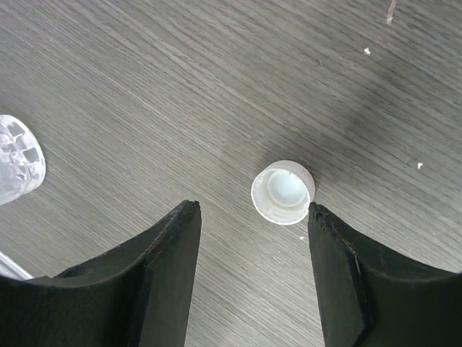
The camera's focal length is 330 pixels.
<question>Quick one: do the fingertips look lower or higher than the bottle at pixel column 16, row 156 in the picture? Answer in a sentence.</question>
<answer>In the picture, the fingertips appear lower than the bottle at pixel column 16, row 156.</answer>
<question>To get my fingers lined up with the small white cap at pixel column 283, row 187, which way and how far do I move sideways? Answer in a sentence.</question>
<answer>The lateral shift required before the jaws line up with the small white cap at pixel column 283, row 187 is 1.5 cm to the right.</answer>
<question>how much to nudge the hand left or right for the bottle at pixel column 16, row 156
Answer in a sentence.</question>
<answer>The off-center distance of the bottle at pixel column 16, row 156 from the gripper centerline is 16.3 cm to the left.</answer>
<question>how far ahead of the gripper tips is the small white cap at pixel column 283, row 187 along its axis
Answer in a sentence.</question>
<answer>Depth-wise, along the approach, the small white cap at pixel column 283, row 187 lies in front of the fingers by 2.1 cm.</answer>
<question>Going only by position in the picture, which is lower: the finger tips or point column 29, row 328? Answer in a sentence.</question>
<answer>In the picture, point column 29, row 328 appears lower than the finger tips.</answer>
